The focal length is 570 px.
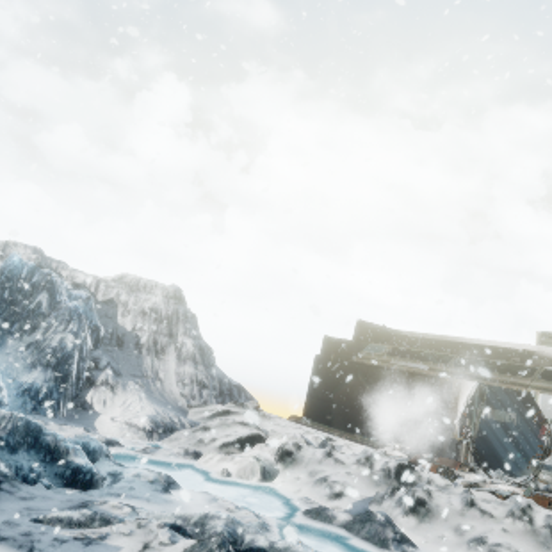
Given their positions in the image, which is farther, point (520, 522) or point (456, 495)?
point (456, 495)

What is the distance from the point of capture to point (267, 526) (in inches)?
513

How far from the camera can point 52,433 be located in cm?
1434

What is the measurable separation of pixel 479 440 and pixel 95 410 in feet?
58.0

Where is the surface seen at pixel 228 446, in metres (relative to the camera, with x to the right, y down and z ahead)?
(-1.22, 5.17, 19.73)

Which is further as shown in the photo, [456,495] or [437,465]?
[437,465]

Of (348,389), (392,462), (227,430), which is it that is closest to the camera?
(392,462)

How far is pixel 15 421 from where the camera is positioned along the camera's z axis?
45.1 ft

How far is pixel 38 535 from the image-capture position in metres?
10.1

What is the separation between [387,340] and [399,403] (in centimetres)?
496

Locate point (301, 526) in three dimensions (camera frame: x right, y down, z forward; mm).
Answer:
(779, 5476, 14081)

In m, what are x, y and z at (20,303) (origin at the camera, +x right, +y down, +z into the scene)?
(-9.51, 0.77, 24.47)

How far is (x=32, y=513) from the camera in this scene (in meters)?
11.1

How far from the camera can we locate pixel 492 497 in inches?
656

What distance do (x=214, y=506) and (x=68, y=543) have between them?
15.1ft

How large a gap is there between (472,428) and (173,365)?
13.1m

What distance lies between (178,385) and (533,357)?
14477 millimetres

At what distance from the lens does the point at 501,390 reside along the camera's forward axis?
26.9 meters

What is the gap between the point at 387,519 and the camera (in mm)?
13799

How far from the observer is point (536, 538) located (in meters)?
13.3

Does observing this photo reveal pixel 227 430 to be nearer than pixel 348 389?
Yes

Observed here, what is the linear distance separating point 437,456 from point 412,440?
5.67 feet

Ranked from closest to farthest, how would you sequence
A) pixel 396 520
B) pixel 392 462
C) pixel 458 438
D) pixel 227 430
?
pixel 396 520 → pixel 392 462 → pixel 458 438 → pixel 227 430
